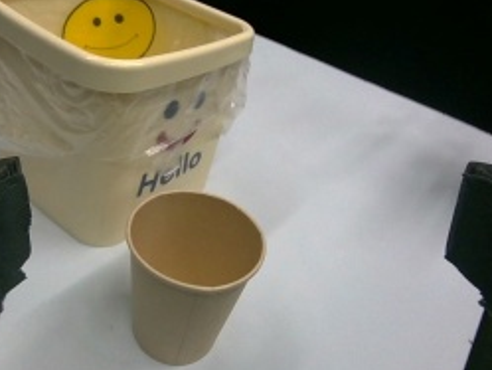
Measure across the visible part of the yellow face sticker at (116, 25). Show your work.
Real size ≈ 7.4 cm
Edges: (69, 14), (153, 35)
Size in pixels = √((153 - 69)² + (35 - 14)²) = 87 px
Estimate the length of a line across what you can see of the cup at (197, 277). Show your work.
Real size ≈ 9.8 cm
Edges: (192, 192), (203, 357)
Size in pixels = √((203 - 192)² + (357 - 192)²) = 165 px
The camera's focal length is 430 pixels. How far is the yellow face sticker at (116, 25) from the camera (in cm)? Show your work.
Depth = focal length · real size / size in pixels = 430 · 7.4 / 87 = 36.6 cm
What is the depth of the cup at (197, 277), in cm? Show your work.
Depth = focal length · real size / size in pixels = 430 · 9.8 / 165 = 25.5 cm
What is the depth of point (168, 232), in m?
0.267
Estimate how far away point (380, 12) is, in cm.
98.0
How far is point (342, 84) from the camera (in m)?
0.673
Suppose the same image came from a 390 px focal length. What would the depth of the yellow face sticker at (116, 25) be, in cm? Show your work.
Depth = focal length · real size / size in pixels = 390 · 7.4 / 87 = 33.2 cm
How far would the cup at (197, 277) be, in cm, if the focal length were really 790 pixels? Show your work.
Depth = focal length · real size / size in pixels = 790 · 9.8 / 165 = 46.9 cm
